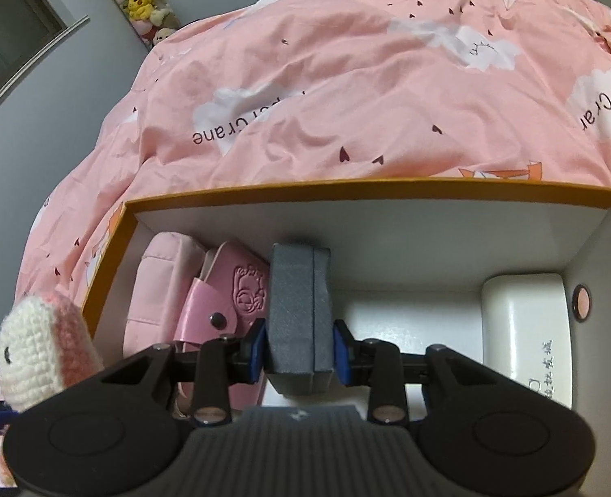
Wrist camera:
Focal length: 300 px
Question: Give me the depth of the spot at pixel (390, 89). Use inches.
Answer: around 12.5 in

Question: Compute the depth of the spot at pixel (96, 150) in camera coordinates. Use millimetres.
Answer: around 418 mm

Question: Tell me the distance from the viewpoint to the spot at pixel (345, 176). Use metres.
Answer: around 0.266 m

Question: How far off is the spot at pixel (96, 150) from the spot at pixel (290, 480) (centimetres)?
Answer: around 56.2 cm

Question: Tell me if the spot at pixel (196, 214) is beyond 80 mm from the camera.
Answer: yes

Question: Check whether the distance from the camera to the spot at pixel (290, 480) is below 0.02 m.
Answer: no

